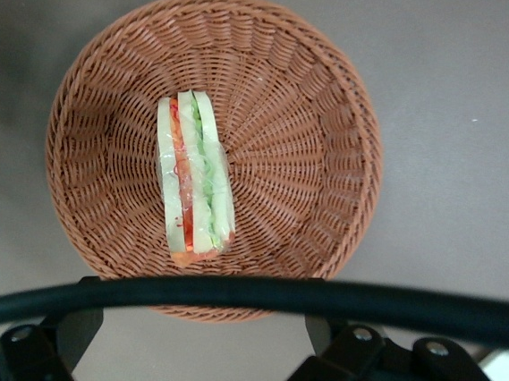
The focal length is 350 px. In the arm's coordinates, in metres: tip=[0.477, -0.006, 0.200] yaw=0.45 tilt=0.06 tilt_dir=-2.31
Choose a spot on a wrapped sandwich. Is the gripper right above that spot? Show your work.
Wrapped sandwich: at (194, 175)
Where the gripper would land: (221, 221)
Gap right in the image ≈ -0.022 m
Gap up in the image ≈ 0.028 m
Image right, in the arm's axes = (cos(yaw), sin(yaw)) = (cos(0.45), sin(0.45)) = (0.900, 0.435)
Image up, in the arm's axes = (-sin(yaw), cos(yaw)) = (-0.435, 0.900)
Move = gap right · image right + gap up · image up = -0.022 · (0.900, 0.435) + 0.028 · (-0.435, 0.900) = (-0.032, 0.016) m
New position = tip + move = (0.477, -0.006) + (-0.032, 0.016) = (0.445, 0.010) m
Length of the move = √((-0.032)² + 0.016²) = 0.036 m
Lined up (within 0.02 m)? 0.036 ≥ 0.02, so no
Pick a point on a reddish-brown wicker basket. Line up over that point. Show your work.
Reddish-brown wicker basket: at (301, 87)
Where the gripper would land: (221, 221)
Gap right in the image ≈ 0.068 m
Gap up in the image ≈ 0.097 m
Image right, in the arm's axes = (cos(yaw), sin(yaw)) = (cos(0.45), sin(0.45)) = (0.900, 0.435)
Image up, in the arm's axes = (-sin(yaw), cos(yaw)) = (-0.435, 0.900)
Move = gap right · image right + gap up · image up = 0.068 · (0.900, 0.435) + 0.097 · (-0.435, 0.900) = (0.019, 0.117) m
New position = tip + move = (0.477, -0.006) + (0.019, 0.117) = (0.496, 0.111) m
Length of the move = √(0.019² + 0.117²) = 0.119 m
Lined up before moving (within 0.02 m)? 0.119 ≥ 0.02, so no
